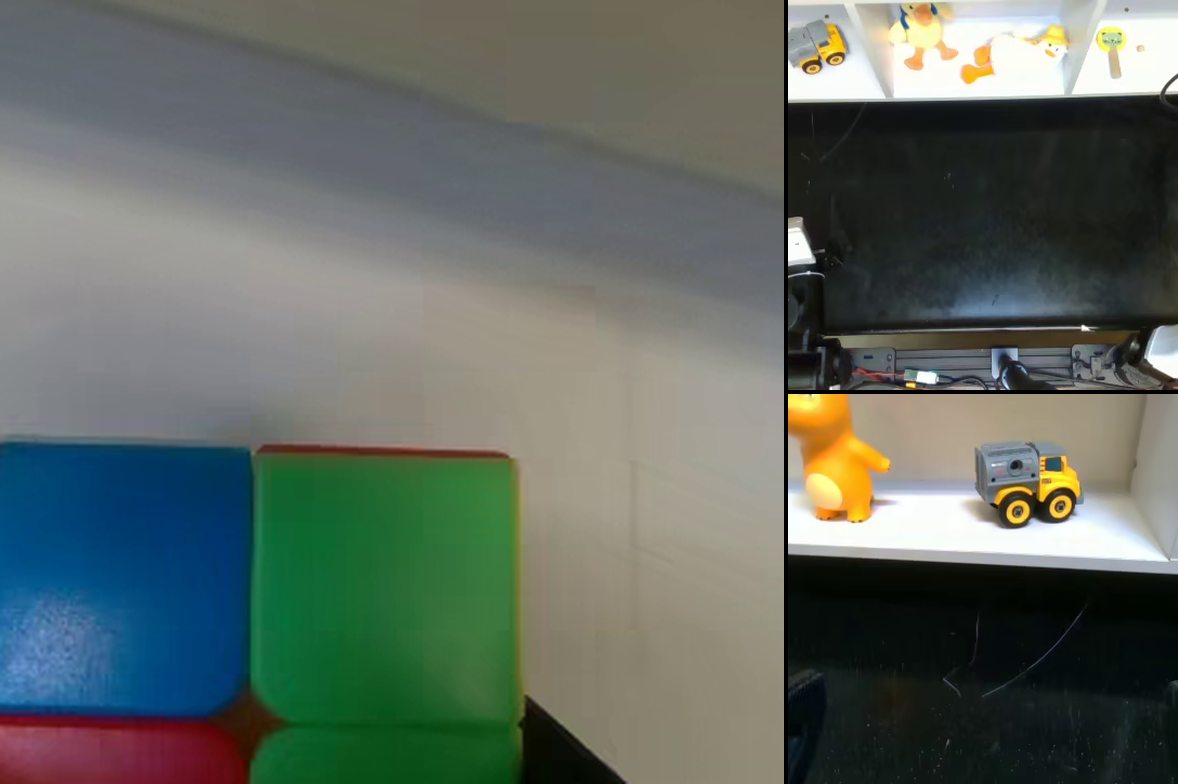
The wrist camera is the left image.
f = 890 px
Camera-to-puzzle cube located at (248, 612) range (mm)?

77

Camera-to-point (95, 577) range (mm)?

75

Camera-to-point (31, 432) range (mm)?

172

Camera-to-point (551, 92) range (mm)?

247

